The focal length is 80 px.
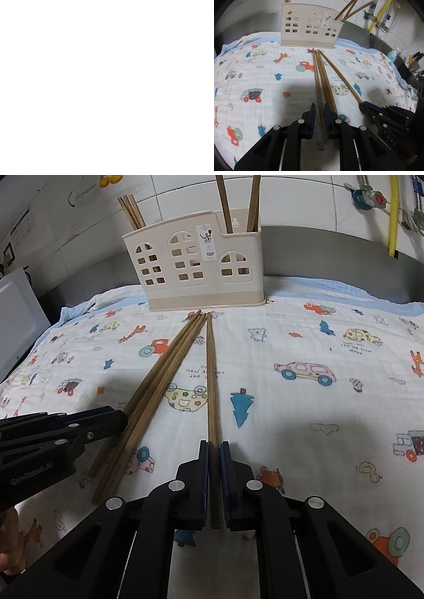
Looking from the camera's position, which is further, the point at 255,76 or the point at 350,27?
the point at 350,27

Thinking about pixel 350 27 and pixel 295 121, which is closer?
pixel 295 121

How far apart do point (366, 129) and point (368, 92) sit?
14.5 cm

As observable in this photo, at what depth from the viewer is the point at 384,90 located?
0.206 m

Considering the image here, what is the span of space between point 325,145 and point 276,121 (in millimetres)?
81

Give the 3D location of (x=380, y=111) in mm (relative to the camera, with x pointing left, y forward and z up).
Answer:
(-105, 105, -45)

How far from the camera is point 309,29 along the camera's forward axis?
0.193 m

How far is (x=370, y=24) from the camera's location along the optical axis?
0.312m

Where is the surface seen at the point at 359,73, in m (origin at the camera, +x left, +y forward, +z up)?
(-0.116, 0.218, 0.034)

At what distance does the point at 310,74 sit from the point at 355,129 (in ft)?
0.447

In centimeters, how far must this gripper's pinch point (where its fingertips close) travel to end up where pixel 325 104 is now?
1.8

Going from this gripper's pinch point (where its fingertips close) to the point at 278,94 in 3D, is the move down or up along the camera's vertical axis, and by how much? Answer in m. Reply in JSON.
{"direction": "up", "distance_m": 0.019}

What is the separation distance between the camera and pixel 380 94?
191mm

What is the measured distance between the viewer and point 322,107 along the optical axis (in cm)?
13.2

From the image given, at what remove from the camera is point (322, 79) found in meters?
0.166

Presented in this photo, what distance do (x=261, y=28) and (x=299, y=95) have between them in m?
0.330

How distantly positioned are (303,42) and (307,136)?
246 mm

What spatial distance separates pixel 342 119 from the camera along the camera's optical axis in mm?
126

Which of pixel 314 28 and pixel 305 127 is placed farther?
pixel 314 28

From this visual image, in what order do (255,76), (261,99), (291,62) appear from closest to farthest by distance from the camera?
1. (261,99)
2. (255,76)
3. (291,62)

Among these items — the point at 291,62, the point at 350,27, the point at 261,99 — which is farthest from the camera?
the point at 350,27

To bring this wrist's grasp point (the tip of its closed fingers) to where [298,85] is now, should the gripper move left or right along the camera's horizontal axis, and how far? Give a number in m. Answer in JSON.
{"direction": "left", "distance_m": 0.040}

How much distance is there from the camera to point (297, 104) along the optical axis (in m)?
0.125

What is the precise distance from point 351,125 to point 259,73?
0.688ft

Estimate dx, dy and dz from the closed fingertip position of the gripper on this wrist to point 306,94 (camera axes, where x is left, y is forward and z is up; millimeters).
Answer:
(22, 10, 19)

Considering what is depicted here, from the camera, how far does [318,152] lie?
0.282 ft

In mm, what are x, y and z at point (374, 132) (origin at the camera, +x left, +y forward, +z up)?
(-114, 118, -98)
